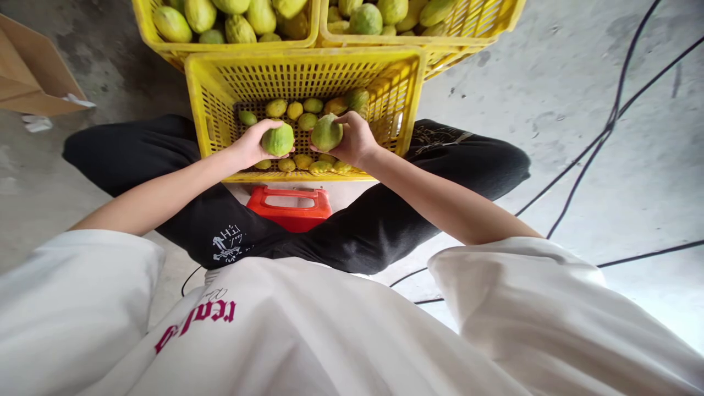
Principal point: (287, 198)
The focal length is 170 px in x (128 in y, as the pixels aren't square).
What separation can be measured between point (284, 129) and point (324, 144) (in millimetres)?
75

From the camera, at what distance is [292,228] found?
415 millimetres

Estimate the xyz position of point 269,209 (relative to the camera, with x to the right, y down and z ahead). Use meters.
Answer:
(-0.050, 0.040, 0.476)

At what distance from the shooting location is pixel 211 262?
33.1 cm

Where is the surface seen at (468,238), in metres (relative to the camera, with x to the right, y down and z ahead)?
(0.211, 0.061, 0.200)

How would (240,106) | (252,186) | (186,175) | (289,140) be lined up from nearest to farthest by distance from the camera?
(186,175)
(289,140)
(240,106)
(252,186)

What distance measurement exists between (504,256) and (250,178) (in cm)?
42.8

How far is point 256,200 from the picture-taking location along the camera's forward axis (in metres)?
0.553

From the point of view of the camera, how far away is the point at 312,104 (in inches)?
21.06

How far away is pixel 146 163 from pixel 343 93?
0.574m

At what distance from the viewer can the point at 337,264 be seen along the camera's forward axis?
315 mm

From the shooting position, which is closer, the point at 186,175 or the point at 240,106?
the point at 186,175

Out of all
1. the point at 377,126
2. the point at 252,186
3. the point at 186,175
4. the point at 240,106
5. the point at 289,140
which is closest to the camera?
the point at 186,175

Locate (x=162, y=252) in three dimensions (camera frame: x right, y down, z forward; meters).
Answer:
(-0.163, 0.093, 0.222)

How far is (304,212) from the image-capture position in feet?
1.576

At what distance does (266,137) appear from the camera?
0.291 metres

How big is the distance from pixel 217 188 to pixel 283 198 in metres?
0.403

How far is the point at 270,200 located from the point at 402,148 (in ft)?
1.611

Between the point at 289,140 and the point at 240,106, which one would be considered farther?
the point at 240,106

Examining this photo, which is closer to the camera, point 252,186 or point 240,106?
point 240,106

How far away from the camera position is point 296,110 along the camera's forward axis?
548 millimetres

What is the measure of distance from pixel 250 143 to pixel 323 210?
0.330 m

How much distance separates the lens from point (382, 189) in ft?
1.001
